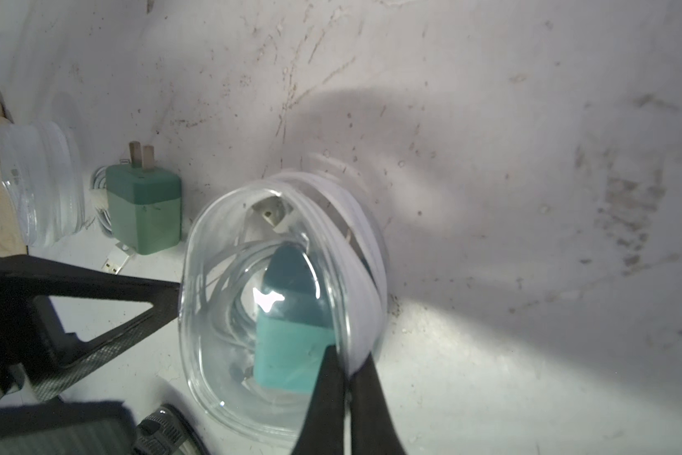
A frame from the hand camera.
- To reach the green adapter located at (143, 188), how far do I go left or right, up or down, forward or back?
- left 11.7 cm; up 2.2 cm; forward 8.4 cm
